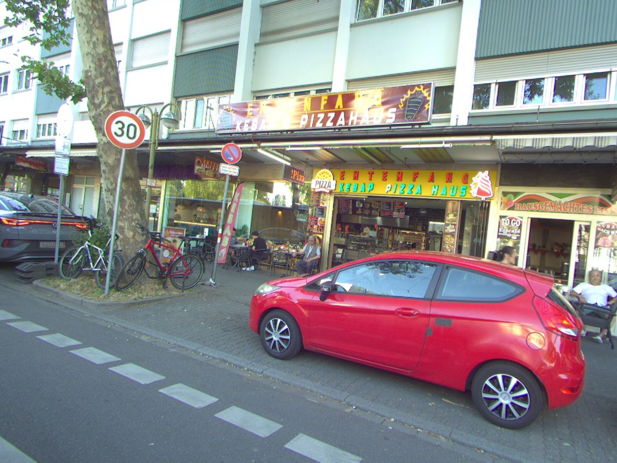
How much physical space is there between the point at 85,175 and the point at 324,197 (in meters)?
12.8

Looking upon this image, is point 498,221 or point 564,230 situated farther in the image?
point 564,230

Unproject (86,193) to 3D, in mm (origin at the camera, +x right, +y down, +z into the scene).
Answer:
(-10338, -1676, 18217)

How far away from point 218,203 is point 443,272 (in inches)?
773

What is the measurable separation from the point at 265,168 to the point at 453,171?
5.89 meters

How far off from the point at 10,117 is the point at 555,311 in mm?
27984

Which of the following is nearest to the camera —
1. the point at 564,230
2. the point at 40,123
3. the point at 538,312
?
the point at 538,312

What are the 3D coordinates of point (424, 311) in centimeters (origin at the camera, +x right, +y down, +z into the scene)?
(116, 77, 374)

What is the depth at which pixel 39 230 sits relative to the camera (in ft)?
26.3

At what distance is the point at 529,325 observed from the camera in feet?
11.0

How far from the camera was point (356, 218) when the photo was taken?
1608 centimetres

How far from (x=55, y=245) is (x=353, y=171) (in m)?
7.29

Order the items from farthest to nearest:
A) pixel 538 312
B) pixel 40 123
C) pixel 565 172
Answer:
1. pixel 40 123
2. pixel 565 172
3. pixel 538 312

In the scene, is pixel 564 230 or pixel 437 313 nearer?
pixel 437 313

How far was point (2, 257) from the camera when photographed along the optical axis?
25.3 ft

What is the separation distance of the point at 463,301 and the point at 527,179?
6052 millimetres

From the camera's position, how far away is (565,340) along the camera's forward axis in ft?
10.6

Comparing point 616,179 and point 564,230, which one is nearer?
point 616,179

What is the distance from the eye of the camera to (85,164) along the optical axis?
16.5m

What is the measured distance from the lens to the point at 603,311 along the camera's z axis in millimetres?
6993

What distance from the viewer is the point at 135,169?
646 centimetres

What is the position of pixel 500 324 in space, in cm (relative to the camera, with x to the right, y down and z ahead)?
(178, 82, 343)

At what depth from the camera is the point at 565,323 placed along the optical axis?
130 inches
